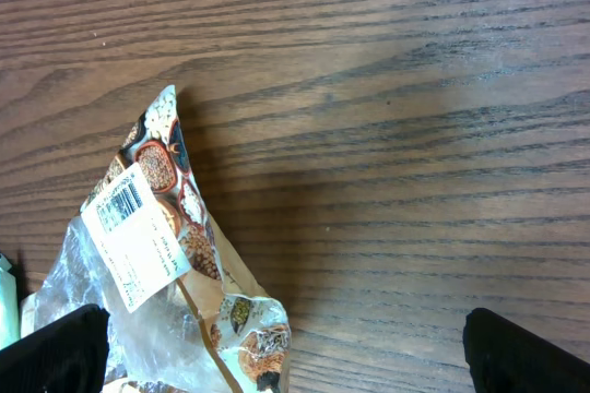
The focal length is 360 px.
**Identify the barcode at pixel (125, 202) and give its position relative to the camera as x, y, z in mm, using the axes x right, y forward, z up.**
(-68, 141, -3)

**Give the vector from the gripper fingertips to the packet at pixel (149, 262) in mm, in the camera frame with x right, y forward, z up.**
(-56, 41, 9)

